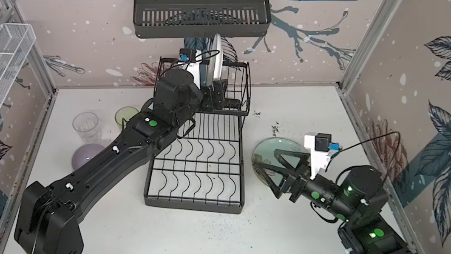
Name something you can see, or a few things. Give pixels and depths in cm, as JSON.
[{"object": "clear glass tumbler", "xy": [86, 124], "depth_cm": 108.1}]
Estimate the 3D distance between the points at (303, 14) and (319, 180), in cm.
63.2
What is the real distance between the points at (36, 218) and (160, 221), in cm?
45.9
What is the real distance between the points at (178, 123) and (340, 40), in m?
0.802
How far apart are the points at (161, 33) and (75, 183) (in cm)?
58.2
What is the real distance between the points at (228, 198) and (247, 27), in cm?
51.8
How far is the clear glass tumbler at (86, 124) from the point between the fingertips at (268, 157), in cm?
65.4
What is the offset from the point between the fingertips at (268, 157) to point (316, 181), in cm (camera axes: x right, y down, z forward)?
7.7, 4.0, -7.4
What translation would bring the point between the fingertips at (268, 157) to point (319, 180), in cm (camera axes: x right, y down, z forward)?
8.4, 3.7, -7.3
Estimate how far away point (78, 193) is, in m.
0.464
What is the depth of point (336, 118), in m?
1.144
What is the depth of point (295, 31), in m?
1.100
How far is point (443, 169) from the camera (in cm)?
79.0
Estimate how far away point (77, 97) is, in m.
1.233
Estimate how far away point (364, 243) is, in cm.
54.4
